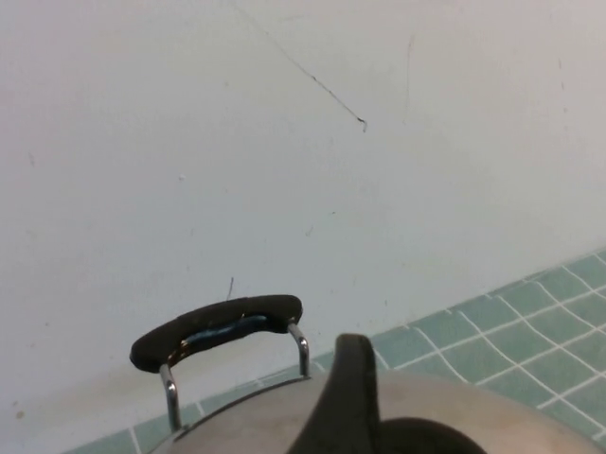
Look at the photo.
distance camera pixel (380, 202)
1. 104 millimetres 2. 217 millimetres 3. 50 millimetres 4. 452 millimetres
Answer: 4.
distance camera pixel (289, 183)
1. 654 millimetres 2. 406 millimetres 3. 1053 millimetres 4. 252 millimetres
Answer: 2.
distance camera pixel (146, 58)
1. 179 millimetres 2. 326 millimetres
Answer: 2.
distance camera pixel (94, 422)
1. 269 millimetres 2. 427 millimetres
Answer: 2.
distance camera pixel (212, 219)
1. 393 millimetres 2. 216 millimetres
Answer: 1.
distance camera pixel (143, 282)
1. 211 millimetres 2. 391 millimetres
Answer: 2.
